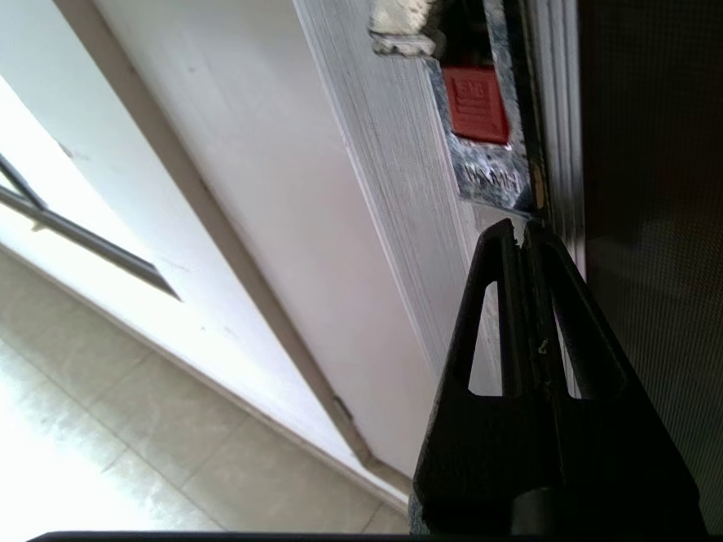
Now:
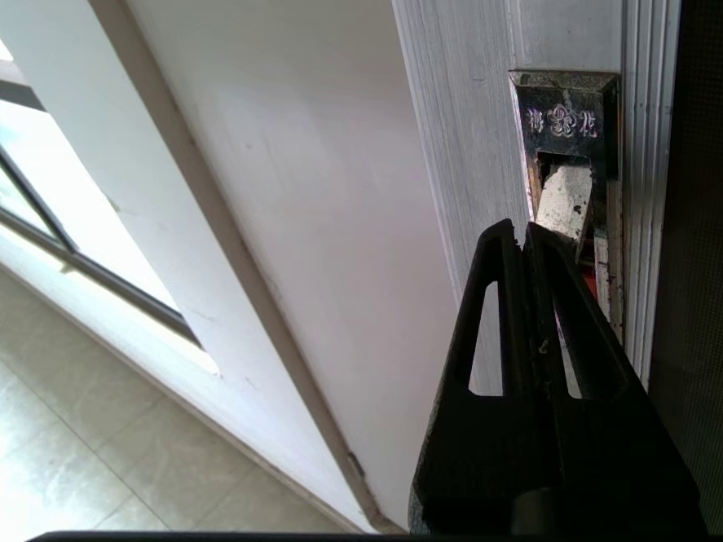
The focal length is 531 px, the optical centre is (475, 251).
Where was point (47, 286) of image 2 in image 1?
[22, 247]
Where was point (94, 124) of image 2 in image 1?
[26, 57]
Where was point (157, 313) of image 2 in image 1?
[132, 266]
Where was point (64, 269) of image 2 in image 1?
[36, 227]
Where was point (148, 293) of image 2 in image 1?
[119, 246]
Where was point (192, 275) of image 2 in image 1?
[156, 221]
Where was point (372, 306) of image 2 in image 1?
[338, 240]
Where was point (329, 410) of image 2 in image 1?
[311, 355]
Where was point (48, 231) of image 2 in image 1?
[14, 189]
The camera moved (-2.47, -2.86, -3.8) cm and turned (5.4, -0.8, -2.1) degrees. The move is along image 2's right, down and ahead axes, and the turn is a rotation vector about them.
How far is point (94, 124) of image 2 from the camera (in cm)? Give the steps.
In image 1: (26, 57)
Lens distortion: small
With the camera's turn undone = (26, 57) rotated by (-5.4, 0.8, 2.1) degrees = (58, 99)
Shift in x = 58 - 94 = -36 px
Pixels from centre = 58 - 475 = -417 px
Depth = (focal length × move right - pixels from centre × move ahead) / shift = (531 × (-2.47) - (-417) × (-3.8)) / (-36) = (-1311.57 - 1584.6) / (-36) = -2896.17 / (-36) = 80.4 cm
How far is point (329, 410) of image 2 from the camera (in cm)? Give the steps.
In image 1: (311, 355)
Lens distortion: small
With the camera's turn undone = (311, 355) rotated by (-5.4, 0.8, 2.1) degrees = (311, 401)
Shift in x = 311 - 329 = -18 px
Pixels from centre = 311 - 475 = -164 px
Depth = (focal length × move right - pixels from centre × move ahead) / shift = (531 × (-2.47) - (-164) × (-3.8)) / (-18) = (-1311.57 - 623.2) / (-18) = -1934.77 / (-18) = 107.5 cm
